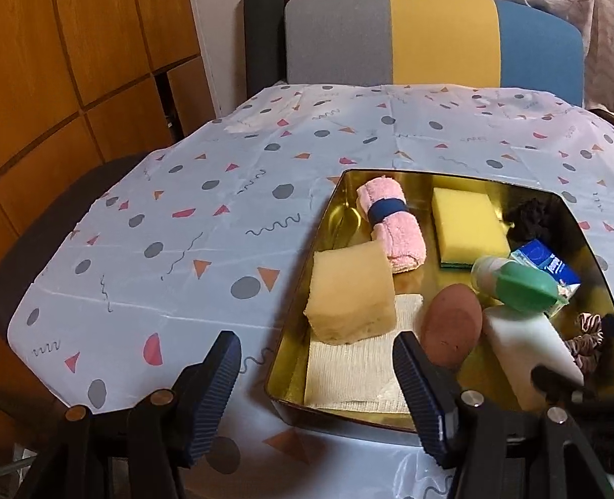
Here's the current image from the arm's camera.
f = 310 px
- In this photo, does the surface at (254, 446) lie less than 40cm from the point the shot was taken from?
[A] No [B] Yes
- B
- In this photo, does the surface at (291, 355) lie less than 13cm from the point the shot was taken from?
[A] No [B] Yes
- A
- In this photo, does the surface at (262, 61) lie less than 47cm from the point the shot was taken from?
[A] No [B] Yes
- A
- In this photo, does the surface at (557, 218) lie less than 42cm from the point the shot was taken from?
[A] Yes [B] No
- A
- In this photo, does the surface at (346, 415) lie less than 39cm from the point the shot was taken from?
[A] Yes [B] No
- A
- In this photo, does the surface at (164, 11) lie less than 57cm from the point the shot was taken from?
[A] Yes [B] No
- B
